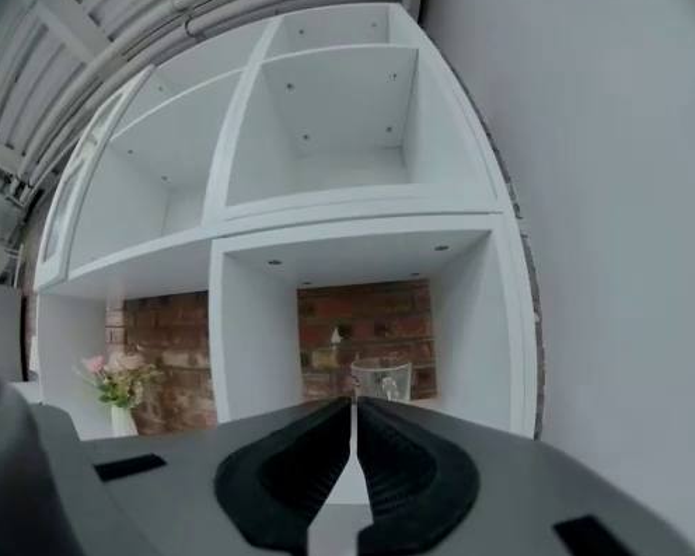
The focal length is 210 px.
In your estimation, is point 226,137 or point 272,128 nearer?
point 226,137

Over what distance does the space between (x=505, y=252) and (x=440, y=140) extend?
190 millimetres

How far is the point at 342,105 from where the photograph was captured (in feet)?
1.189

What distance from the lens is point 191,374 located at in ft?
1.573

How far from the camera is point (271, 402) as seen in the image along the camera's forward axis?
0.786ft

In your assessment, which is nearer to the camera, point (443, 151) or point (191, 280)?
point (443, 151)

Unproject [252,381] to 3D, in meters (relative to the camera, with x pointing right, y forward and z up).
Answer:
(-0.106, 0.208, -0.114)

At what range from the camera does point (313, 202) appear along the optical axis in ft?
0.619

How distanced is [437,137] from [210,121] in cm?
44.2

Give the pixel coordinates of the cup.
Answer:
(380,380)

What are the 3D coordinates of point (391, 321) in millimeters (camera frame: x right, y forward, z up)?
(99, 461, -97)

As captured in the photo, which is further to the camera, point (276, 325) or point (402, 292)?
point (402, 292)

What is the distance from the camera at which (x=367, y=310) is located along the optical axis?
47.1 cm

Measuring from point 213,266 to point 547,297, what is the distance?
676mm

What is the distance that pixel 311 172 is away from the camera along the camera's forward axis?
478 millimetres

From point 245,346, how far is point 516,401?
27.0 centimetres

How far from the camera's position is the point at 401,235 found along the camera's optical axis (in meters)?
0.186

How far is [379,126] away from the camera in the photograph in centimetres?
41.7
